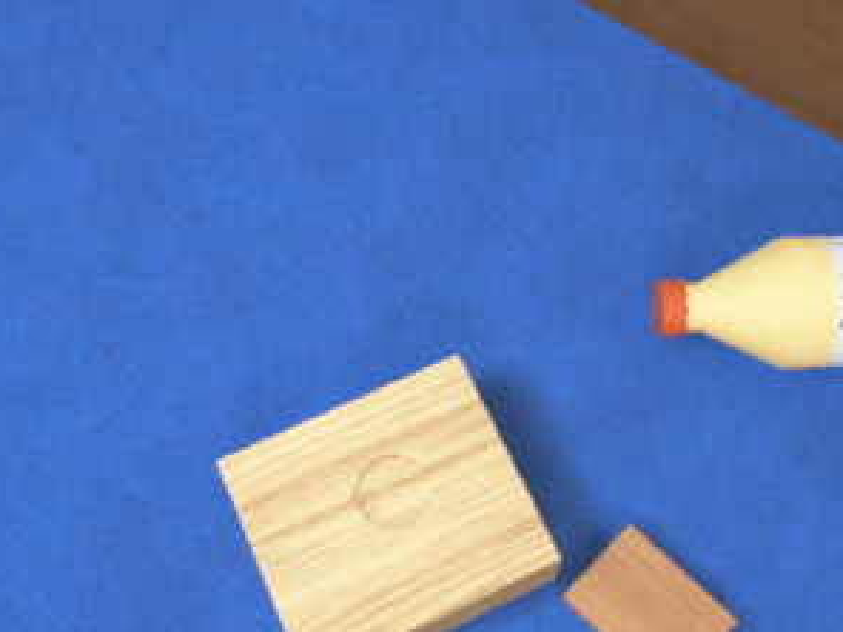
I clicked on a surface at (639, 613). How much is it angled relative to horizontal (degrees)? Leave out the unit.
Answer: 0
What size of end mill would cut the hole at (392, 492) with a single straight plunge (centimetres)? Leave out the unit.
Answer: 4
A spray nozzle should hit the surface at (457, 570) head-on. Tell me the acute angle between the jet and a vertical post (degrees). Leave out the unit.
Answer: 0
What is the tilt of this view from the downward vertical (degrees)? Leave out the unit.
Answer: 24
